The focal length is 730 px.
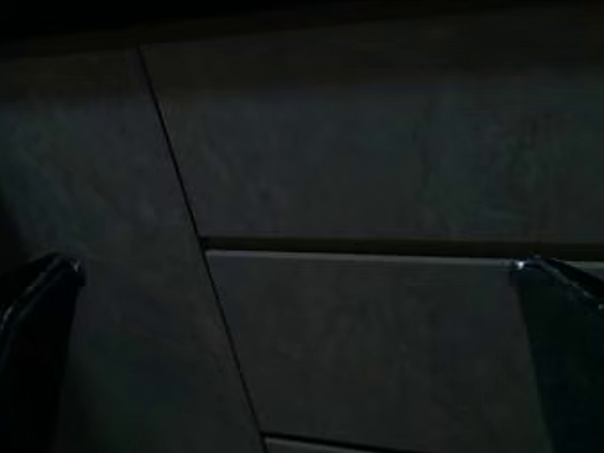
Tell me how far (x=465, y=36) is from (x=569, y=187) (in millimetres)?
120

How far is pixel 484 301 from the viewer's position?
0.547 m

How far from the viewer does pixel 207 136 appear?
0.524 meters

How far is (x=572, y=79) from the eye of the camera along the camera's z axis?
42.8cm

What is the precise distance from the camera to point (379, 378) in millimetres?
631

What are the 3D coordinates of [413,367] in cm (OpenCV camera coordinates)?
(9.0, 11.4, 61.2)

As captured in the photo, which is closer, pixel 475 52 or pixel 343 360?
pixel 475 52

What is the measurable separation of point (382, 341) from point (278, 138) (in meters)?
0.198

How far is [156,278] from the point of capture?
0.632 m

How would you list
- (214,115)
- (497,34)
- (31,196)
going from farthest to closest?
(31,196) > (214,115) > (497,34)

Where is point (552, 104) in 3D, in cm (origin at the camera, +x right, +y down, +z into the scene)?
(14.7, -7.3, 44.1)

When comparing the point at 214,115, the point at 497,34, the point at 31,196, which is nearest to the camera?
the point at 497,34

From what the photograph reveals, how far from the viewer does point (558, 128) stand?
1.471 ft

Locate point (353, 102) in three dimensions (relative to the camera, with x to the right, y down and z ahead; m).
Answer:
(0.033, -0.081, 0.475)

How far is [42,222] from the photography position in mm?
629

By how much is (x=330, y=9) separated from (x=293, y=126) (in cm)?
8.8

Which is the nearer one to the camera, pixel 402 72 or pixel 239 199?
pixel 402 72

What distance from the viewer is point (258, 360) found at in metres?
0.660

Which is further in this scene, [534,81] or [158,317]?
[158,317]

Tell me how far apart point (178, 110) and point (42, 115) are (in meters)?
0.120

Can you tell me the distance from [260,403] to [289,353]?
0.084 m

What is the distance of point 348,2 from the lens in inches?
17.14

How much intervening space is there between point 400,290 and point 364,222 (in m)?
0.066
